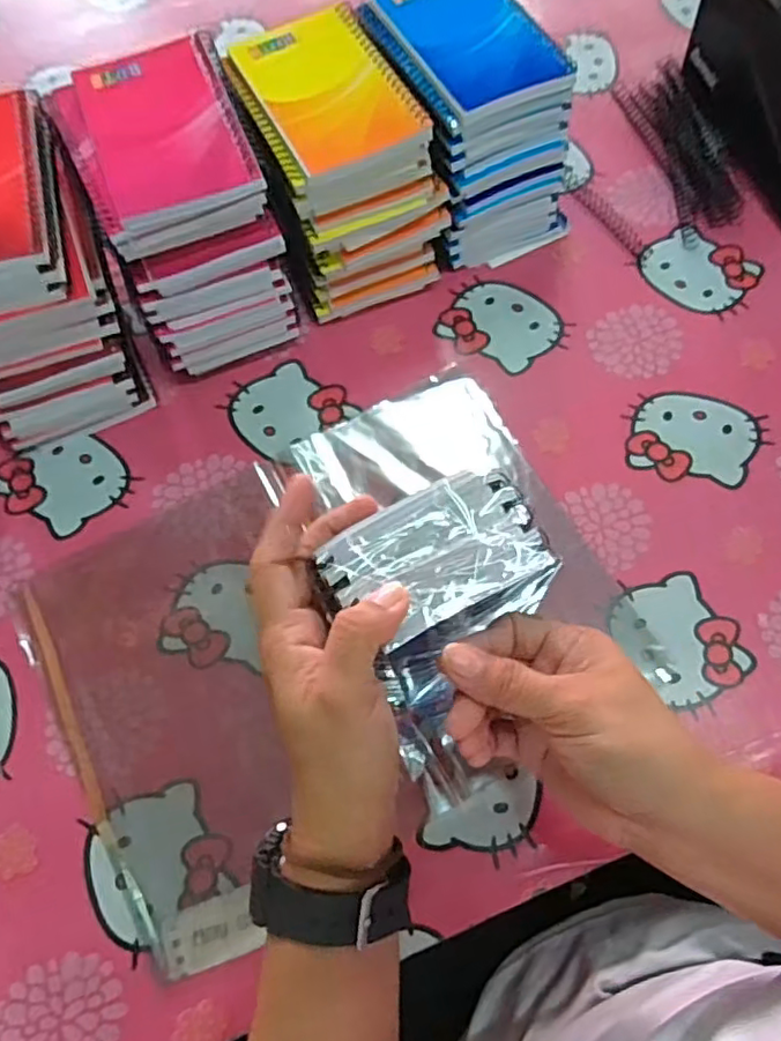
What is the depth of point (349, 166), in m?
0.408
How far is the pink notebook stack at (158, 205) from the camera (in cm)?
43.6
